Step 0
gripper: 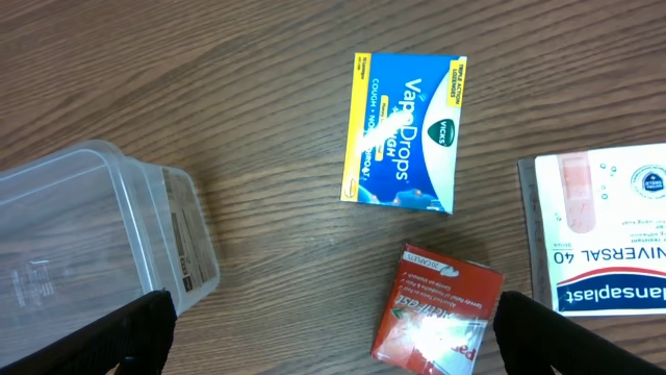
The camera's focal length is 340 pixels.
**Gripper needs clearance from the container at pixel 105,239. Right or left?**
right

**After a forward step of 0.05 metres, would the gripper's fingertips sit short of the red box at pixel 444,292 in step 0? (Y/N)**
Y

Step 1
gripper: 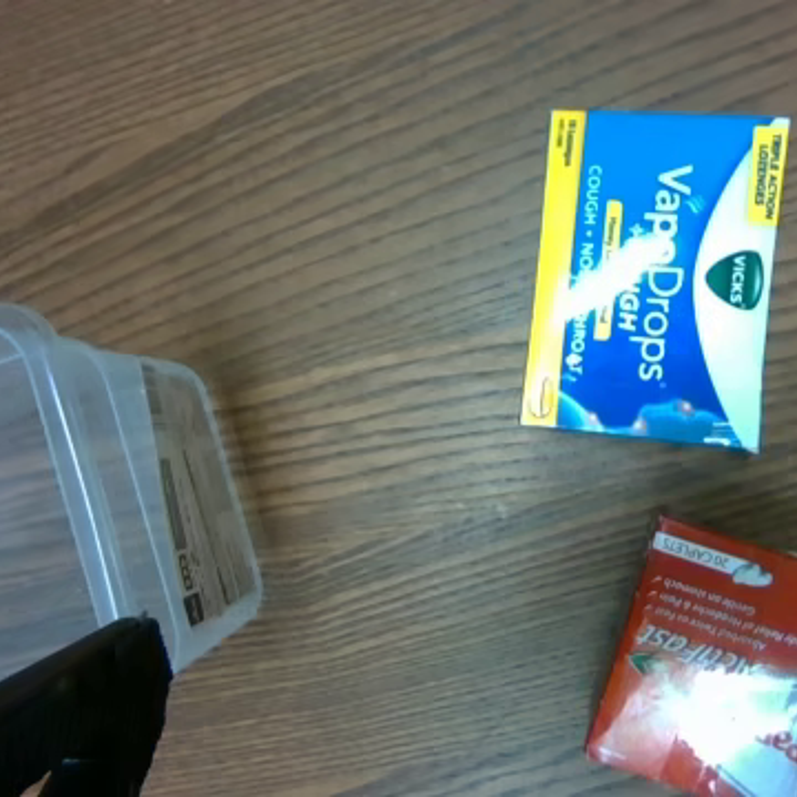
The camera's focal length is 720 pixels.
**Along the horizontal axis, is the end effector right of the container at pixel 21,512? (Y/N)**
Y

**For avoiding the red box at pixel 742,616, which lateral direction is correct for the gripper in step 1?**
left

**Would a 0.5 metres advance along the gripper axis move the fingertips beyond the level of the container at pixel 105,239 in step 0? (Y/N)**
Y

